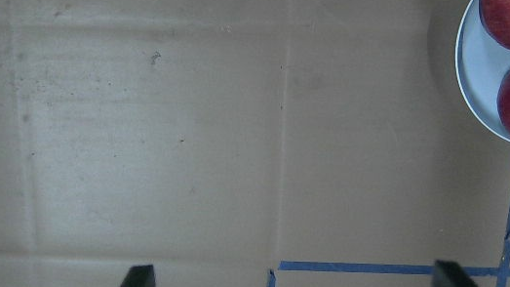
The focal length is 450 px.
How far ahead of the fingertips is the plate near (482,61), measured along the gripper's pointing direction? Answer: 25.9 cm
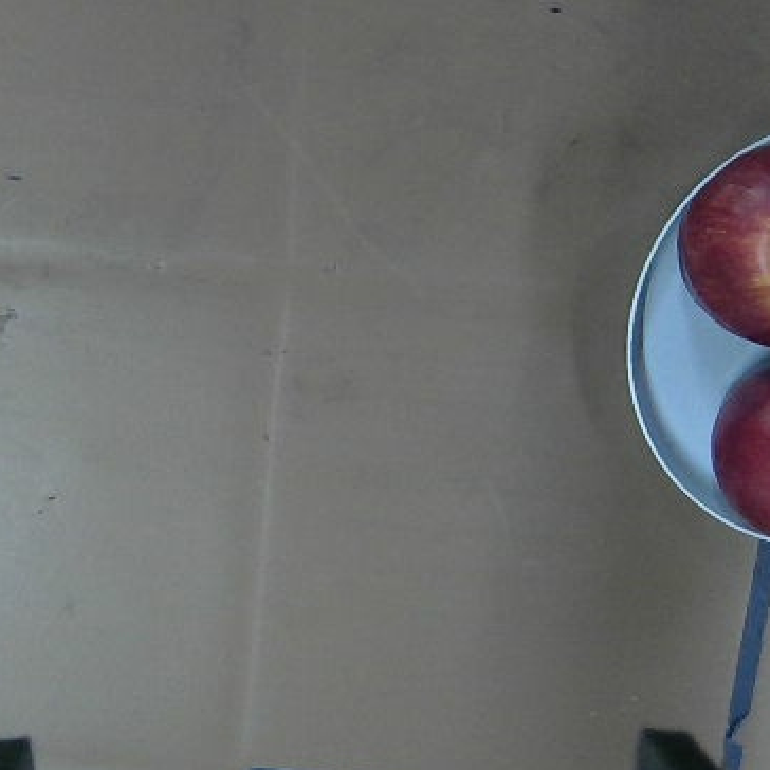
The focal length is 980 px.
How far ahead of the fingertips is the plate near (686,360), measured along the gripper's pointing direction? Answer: 27.8 cm
